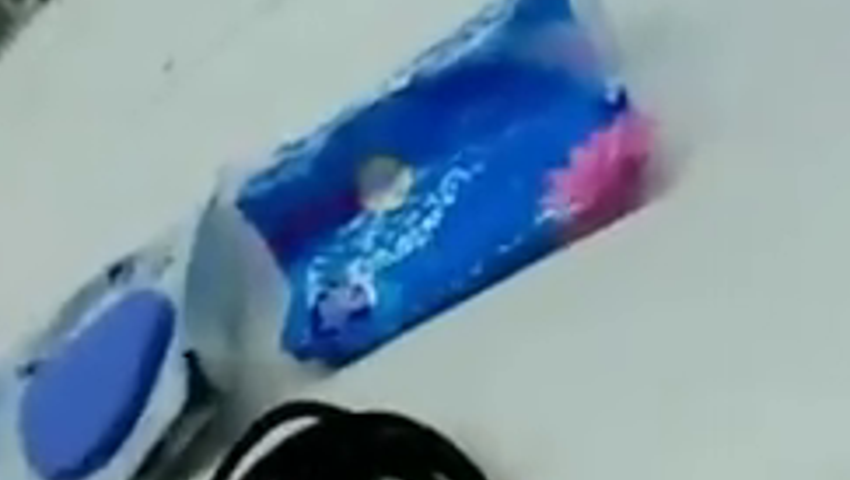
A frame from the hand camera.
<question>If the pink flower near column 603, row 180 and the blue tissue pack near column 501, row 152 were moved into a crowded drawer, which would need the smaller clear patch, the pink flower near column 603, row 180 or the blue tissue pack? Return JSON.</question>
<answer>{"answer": "the pink flower"}</answer>
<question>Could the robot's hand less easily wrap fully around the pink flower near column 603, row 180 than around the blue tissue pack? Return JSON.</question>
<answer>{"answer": "no"}</answer>
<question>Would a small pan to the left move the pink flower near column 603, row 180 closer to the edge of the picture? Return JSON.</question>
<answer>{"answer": "yes"}</answer>
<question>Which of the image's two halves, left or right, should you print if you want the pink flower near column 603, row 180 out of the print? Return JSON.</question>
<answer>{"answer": "left"}</answer>
